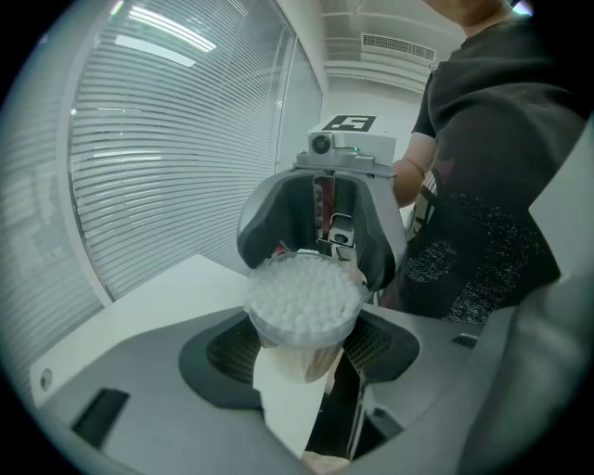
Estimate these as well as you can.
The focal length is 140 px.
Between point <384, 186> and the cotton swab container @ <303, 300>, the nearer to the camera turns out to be the cotton swab container @ <303, 300>.
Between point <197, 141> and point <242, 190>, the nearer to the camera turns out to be point <197, 141>.
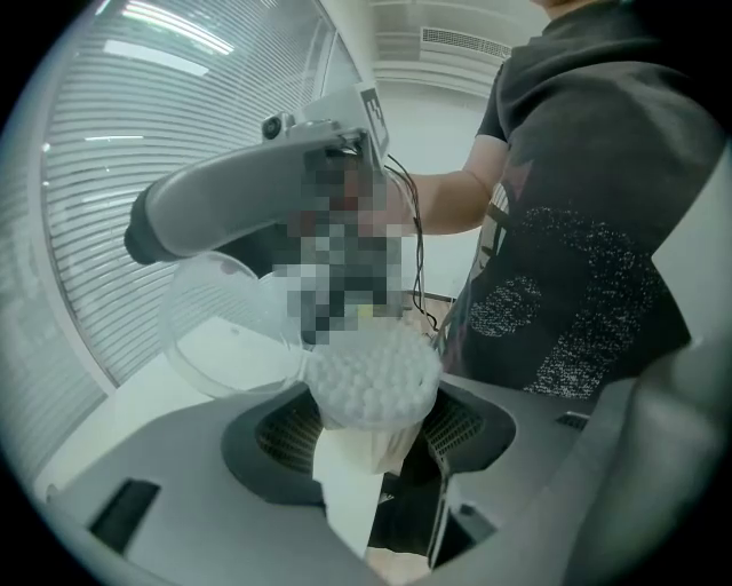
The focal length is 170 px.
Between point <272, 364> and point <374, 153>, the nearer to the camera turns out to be point <374, 153>.
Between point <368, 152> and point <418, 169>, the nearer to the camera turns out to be point <368, 152>.
